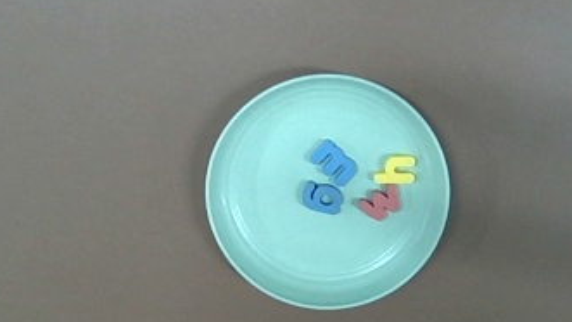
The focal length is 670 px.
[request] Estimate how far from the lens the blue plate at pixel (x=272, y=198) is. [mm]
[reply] About 573mm.
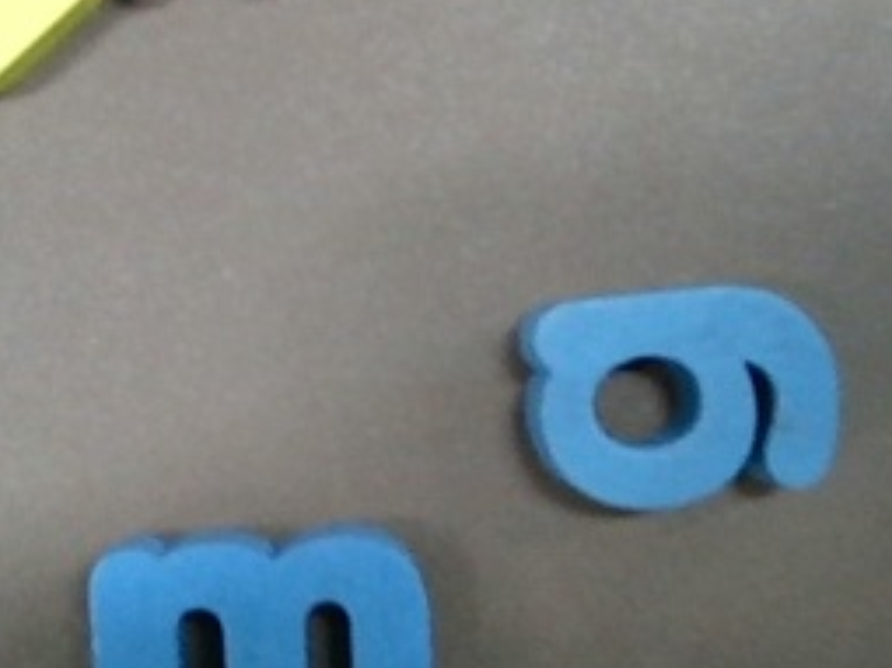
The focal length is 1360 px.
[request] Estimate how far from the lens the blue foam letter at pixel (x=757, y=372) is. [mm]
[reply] About 149mm.
